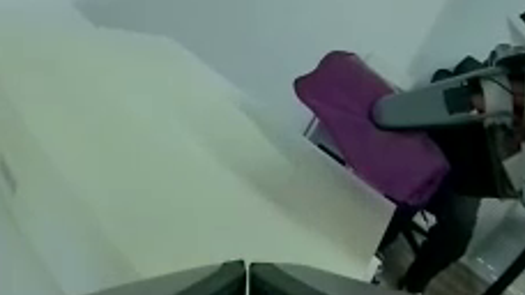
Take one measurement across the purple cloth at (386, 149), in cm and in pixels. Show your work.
Actual span ≈ 14.8 cm
Endpoints: (322, 60), (425, 202)
Span in pixels = √((425 − 322)² + (202 − 60)²) = 175 px
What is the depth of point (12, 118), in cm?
19.1
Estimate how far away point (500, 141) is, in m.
0.24
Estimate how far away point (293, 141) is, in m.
0.35
